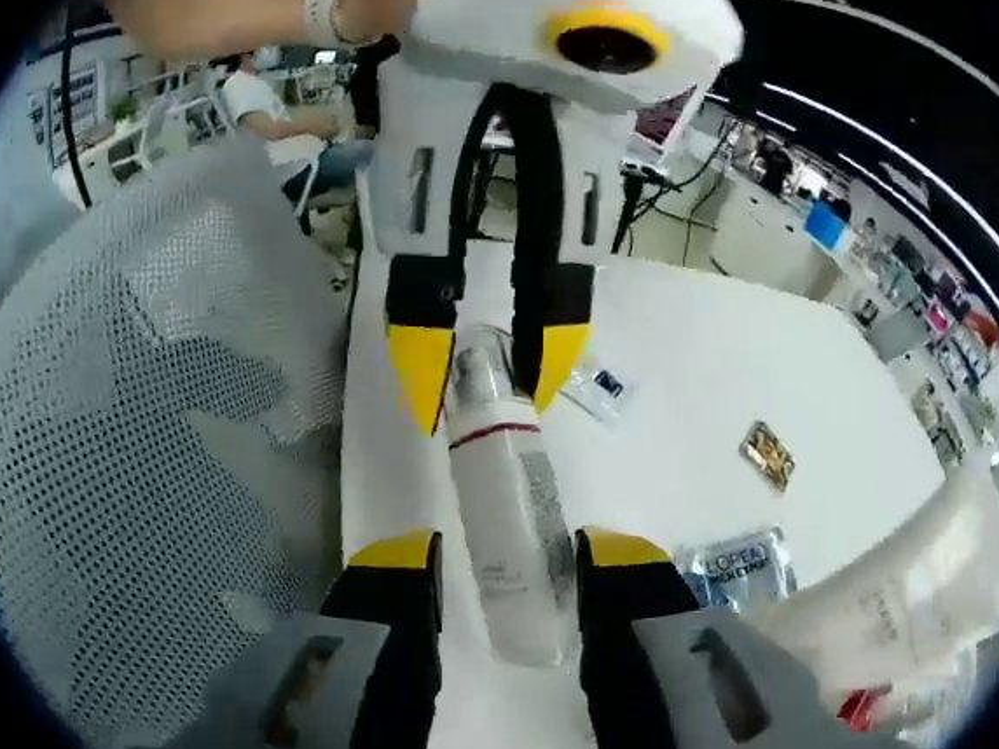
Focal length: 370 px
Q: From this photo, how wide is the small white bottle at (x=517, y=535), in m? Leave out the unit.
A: 0.031
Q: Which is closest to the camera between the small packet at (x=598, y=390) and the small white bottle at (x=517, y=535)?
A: small white bottle
